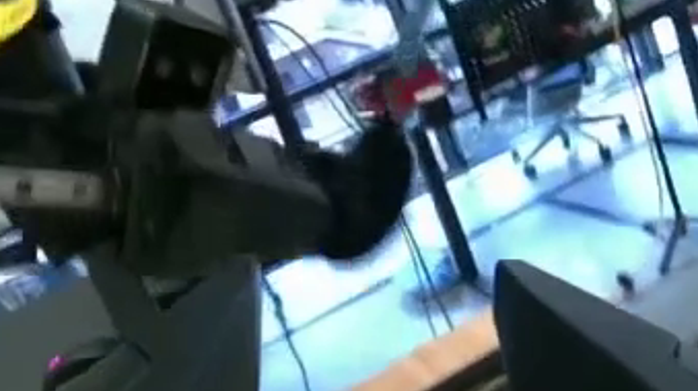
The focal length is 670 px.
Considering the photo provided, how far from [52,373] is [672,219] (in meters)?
2.365

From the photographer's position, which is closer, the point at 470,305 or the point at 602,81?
the point at 470,305

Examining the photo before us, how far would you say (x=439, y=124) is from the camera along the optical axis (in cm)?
234.4

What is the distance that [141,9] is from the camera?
0.915 ft

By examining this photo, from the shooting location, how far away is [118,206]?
9.67 inches

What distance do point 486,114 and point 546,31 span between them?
1.153 feet

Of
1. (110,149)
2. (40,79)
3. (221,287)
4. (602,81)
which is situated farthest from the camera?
(602,81)

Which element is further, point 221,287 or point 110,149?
point 110,149

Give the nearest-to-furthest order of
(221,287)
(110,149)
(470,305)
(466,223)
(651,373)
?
(651,373)
(221,287)
(110,149)
(470,305)
(466,223)

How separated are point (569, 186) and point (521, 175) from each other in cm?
43.2

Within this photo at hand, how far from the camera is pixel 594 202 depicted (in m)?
3.084

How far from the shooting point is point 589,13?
2.433 m

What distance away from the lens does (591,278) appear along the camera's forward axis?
251.0 centimetres

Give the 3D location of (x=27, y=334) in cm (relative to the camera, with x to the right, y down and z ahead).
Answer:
(-57.5, 24.8, 118.5)

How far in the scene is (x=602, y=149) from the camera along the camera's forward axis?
3.585 meters

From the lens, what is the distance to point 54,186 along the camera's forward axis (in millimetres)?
231

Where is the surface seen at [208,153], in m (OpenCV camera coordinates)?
(-0.053, -0.016, 0.253)

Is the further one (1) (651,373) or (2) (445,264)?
(2) (445,264)

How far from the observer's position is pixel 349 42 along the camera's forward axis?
137.19 inches

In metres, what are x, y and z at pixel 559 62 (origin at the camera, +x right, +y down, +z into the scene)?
(0.745, -0.473, 2.369)

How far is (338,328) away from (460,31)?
52.43 inches

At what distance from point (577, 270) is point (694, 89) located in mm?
1241

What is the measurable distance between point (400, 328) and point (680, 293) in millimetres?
1000
